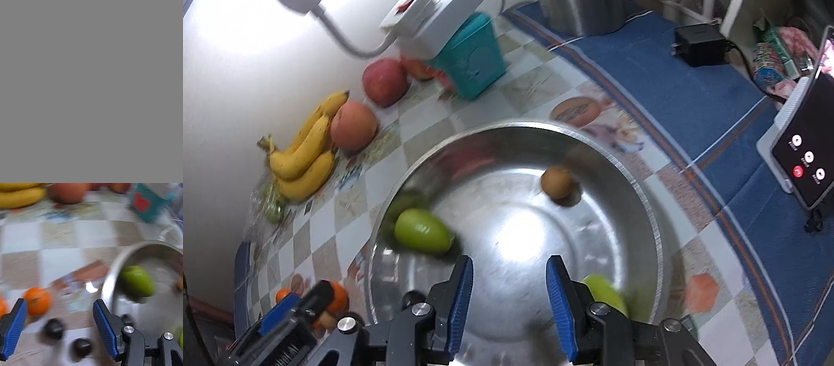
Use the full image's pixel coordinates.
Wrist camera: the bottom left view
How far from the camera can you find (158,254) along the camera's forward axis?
241 mm

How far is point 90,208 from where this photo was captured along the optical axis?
0.897 feet

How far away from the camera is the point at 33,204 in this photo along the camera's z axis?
0.824 feet

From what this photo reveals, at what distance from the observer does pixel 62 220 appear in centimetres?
24.4

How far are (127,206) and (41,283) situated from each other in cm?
26.2

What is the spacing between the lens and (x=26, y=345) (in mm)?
157

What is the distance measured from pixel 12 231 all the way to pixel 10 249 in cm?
3.9

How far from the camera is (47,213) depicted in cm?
24.4

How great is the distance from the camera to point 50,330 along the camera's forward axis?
0.507 ft

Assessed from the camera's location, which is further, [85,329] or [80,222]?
[80,222]

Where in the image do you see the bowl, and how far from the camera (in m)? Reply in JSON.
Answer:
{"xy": [112, 276], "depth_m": 0.186}

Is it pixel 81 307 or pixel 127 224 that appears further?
pixel 127 224

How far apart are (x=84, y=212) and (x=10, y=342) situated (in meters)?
0.261

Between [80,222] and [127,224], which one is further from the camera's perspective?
[127,224]

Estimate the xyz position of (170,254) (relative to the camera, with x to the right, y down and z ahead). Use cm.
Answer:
(15.4, -3.4, 24.2)

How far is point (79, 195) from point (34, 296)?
0.209 metres

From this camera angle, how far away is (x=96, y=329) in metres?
0.187

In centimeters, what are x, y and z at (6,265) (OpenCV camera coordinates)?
(-12.9, -1.2, 18.9)
